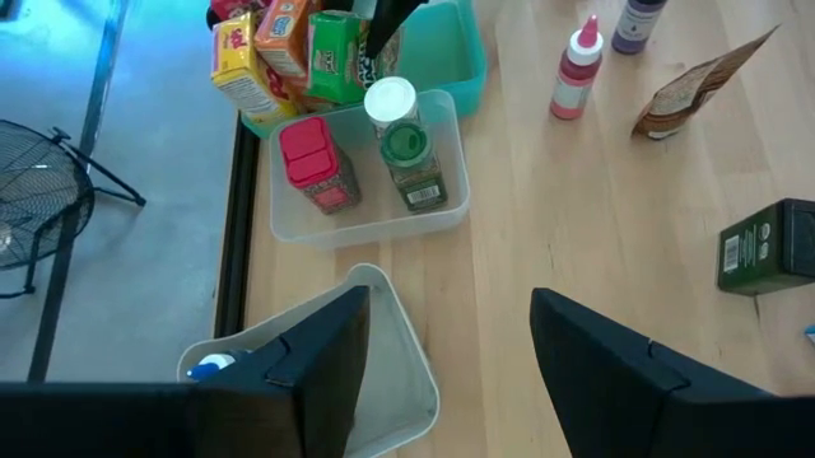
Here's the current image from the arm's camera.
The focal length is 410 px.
[INFO] lateral correction for the purple bottle seen at x=638, y=26: right by 21 cm
[INFO] lateral correction for the red-capped jar seen at x=321, y=176: left by 9 cm
[INFO] fingertips → the green jar seen at x=405, y=146: 24 cm
[INFO] required vertical gripper shift to the purple bottle seen at x=638, y=26, wrist frame: up by 11 cm
[INFO] jaw tips to the red-capped jar seen at x=321, y=176 forward along the approach axis: 27 cm
